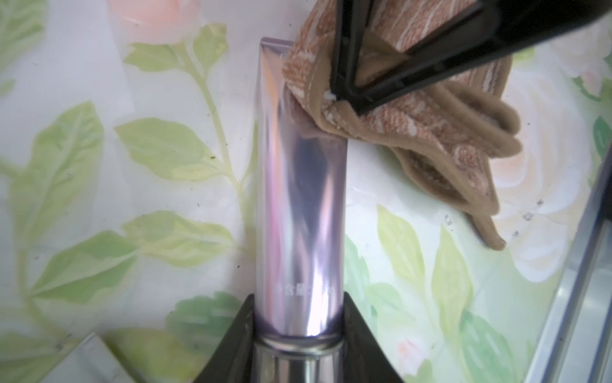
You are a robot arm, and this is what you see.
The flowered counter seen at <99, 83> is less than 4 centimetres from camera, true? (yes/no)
no
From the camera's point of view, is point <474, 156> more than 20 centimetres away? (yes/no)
no
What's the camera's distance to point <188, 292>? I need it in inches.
Estimated at 3.6 inches.
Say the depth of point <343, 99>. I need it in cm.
It's 9.2 centimetres away.
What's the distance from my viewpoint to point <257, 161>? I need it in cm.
I'd say 10.6 centimetres.
